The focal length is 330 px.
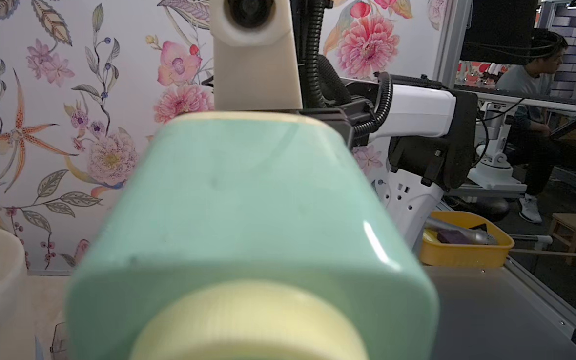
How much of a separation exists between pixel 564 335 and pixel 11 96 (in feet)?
3.889

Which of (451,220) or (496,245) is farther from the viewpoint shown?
(451,220)

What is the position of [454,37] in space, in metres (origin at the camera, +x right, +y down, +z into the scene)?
(0.339, -0.279, 0.694)

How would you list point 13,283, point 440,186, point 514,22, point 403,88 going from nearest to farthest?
point 13,283 < point 403,88 < point 440,186 < point 514,22

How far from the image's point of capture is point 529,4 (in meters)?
0.699

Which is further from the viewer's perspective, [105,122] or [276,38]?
[105,122]

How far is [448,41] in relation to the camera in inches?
27.43

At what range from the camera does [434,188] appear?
0.453 metres

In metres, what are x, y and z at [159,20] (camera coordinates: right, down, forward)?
(-0.258, -0.298, 0.598)

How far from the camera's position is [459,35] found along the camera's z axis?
69.5 centimetres

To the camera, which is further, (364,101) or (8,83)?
(8,83)

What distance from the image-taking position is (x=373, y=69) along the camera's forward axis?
71.2 cm

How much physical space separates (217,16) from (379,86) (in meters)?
0.240

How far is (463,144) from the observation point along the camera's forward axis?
1.411 feet

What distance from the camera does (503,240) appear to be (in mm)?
938

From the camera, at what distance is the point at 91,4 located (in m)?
0.564

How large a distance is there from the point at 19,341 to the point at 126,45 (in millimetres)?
520

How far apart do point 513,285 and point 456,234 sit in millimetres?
143

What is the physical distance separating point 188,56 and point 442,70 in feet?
1.760

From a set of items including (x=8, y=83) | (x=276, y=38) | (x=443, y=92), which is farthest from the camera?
(x=8, y=83)

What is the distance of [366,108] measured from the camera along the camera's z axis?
0.962 ft

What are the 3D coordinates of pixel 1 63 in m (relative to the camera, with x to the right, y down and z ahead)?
(-0.582, -0.218, 0.574)

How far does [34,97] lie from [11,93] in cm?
4.6
